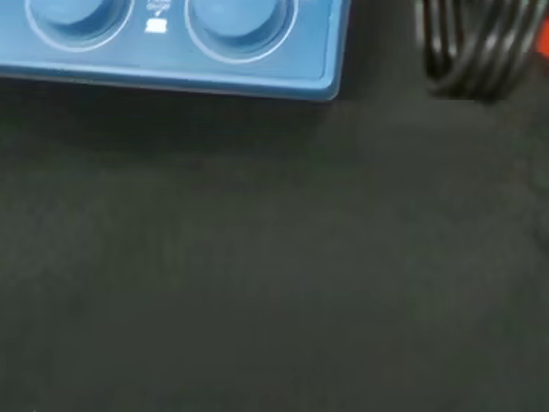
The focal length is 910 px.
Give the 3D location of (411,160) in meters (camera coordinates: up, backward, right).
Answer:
(0.017, -0.337, 0.051)

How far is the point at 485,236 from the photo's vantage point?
31.9cm

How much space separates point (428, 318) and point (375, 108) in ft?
0.29

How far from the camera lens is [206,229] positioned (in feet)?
1.08

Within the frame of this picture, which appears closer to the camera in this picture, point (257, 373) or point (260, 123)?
point (257, 373)

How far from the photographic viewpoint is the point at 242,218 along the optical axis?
0.33 metres

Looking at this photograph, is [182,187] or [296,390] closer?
[296,390]

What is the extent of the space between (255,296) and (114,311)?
4.9 cm

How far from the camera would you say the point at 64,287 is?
1.066 feet

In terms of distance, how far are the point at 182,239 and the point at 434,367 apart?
0.10 m

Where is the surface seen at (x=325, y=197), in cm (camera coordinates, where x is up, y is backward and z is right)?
(0.3, -33.3, 1.9)

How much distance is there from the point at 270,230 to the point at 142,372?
2.62 inches

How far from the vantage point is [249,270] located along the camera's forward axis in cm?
32.1

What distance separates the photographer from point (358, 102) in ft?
1.16

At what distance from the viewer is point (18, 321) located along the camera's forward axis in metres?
0.32

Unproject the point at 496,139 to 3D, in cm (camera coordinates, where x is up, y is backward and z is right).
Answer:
(2.5, -33.8, 8.3)

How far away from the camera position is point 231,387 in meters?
0.30

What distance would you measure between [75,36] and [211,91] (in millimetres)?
55

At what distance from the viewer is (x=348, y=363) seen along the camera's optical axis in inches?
11.83

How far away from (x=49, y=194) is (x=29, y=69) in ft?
0.16

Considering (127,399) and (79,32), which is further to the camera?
(79,32)
